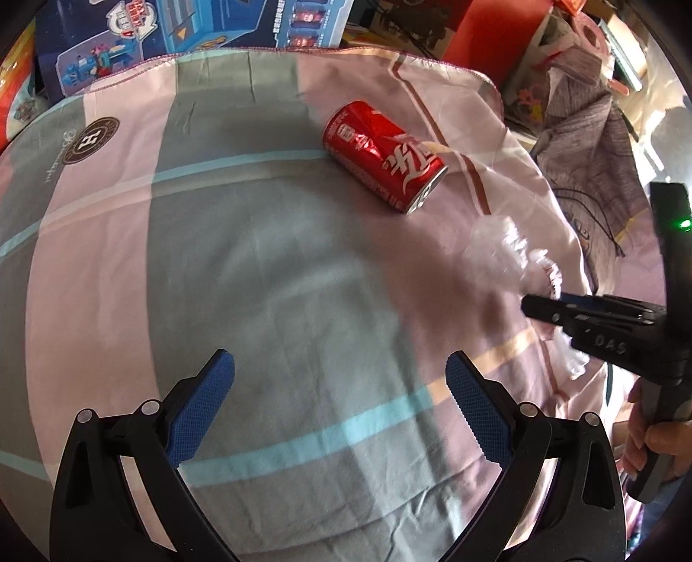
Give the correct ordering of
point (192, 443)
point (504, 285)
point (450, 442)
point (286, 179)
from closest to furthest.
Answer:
point (192, 443)
point (450, 442)
point (504, 285)
point (286, 179)

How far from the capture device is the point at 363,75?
266 millimetres

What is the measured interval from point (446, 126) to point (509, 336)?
0.806 feet

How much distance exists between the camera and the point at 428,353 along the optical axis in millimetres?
163

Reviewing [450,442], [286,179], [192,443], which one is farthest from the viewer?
[286,179]

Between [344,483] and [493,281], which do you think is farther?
[493,281]

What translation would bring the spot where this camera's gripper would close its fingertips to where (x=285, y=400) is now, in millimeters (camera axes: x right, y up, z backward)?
(-28, -30, -1)

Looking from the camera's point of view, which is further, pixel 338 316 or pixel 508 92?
pixel 508 92

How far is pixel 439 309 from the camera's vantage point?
178 mm

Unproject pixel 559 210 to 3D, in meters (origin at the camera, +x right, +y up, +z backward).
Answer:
(0.258, 0.082, -0.222)

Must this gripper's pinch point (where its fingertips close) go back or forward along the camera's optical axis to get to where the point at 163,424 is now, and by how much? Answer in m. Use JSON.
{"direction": "back", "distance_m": 0.072}

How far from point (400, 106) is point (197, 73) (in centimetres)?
24.7

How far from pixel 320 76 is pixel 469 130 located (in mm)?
196

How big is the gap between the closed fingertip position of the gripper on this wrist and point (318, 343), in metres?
0.021

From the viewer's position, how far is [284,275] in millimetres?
160

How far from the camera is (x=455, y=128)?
0.263 metres

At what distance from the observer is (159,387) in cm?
11.4

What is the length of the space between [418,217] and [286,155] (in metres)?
0.121

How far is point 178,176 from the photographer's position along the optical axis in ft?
0.555

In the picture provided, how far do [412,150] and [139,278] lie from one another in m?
0.203

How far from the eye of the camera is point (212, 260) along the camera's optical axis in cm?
15.2

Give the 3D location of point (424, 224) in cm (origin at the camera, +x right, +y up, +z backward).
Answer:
(7.1, 4.6, -20.8)

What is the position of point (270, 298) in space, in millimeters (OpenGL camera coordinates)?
(-39, -11, -152)

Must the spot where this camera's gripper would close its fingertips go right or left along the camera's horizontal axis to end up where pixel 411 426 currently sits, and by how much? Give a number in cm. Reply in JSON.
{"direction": "right", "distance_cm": 4.5}

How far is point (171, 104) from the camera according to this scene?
203 mm

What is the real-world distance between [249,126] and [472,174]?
8.83 inches
